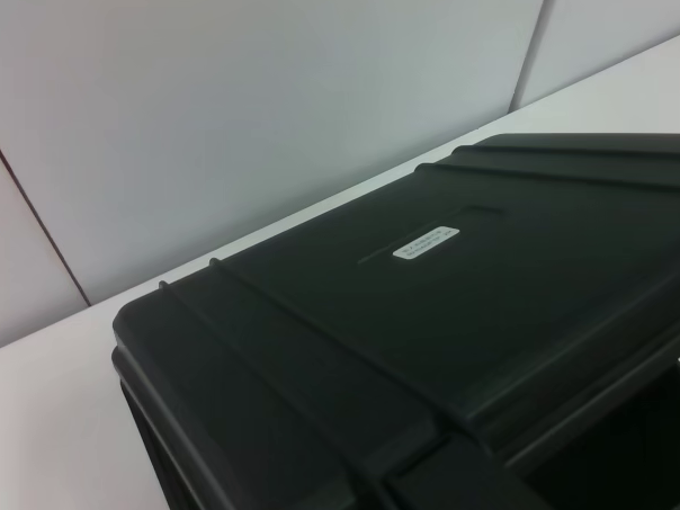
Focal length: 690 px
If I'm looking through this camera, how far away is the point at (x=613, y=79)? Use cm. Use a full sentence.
In camera coordinates, the point at (x=613, y=79) has a depth of 62.5 centimetres.
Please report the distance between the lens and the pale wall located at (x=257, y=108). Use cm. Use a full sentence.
The pale wall located at (x=257, y=108) lies at roughly 43.9 centimetres from the camera.
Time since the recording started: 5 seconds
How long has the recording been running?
The recording has been running for 5 seconds.
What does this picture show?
It shows a black hard-shell case with raised ridges and a small white label on top, sitting on a white surface.
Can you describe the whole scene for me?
A black, ridged hard case fills much of the view, seen at a slant from above. A small pale label with printed text is stuck on its top. It rests on a white surface in front of pale panels separated by thin dark seams.
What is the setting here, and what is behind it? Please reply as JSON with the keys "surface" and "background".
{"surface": "plain white surface", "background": "pale grey-white panels with dark seams"}
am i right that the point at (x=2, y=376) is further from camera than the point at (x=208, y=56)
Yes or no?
yes
